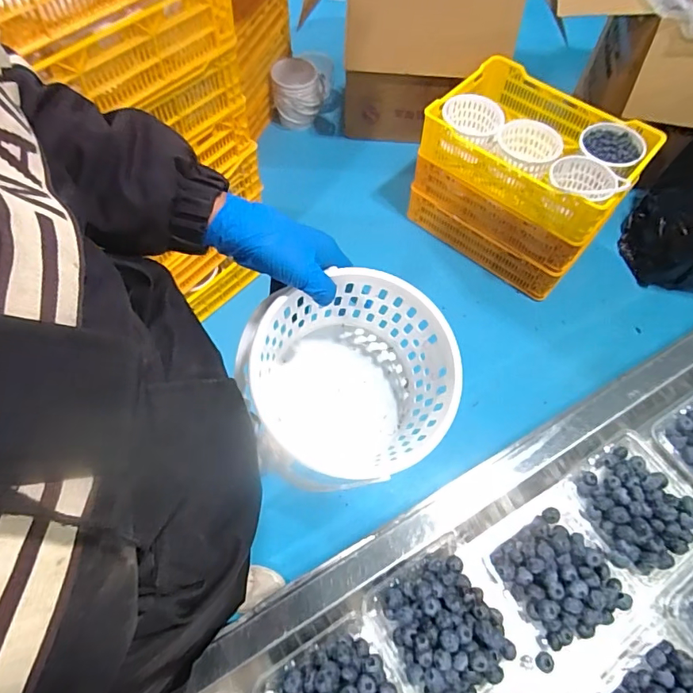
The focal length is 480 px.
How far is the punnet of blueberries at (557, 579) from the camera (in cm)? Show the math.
Endpoints: (522, 525), (589, 639)
True span ≈ 12.5 cm
Span in pixels = √((589 - 522)² + (639 - 525)²) = 132 px
Depth = focal length × true span / span in pixels = 480 × 12.5 / 132 = 45.5 cm
